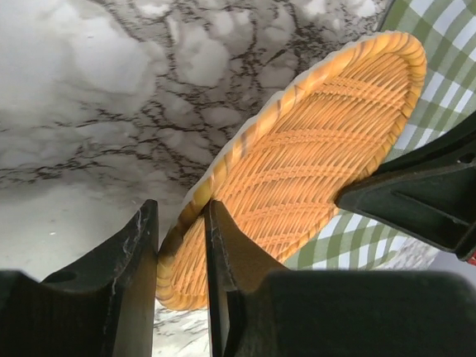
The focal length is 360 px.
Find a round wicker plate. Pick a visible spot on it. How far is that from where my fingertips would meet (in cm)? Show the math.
Where the fingertips would meet: pixel (186, 207), depth: about 14.9 cm
Round wicker plate: pixel (315, 142), depth: about 19.1 cm
Ahead = object depth - fingertip depth = 19.1 - 14.9 = 4.2 cm
Right of the fingertips: about 6.7 cm
Down from the fingertips: about -2.9 cm
Straight-line distance = sqrt(ahead^2 + right^2 + down^2) = sqrt(4.2^2 + 6.7^2 + (-2.9)^2) = 8.4 cm
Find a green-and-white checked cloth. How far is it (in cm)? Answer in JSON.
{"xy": [446, 9], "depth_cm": 25.3}
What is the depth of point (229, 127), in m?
0.187
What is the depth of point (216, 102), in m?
0.174
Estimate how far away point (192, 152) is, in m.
0.181
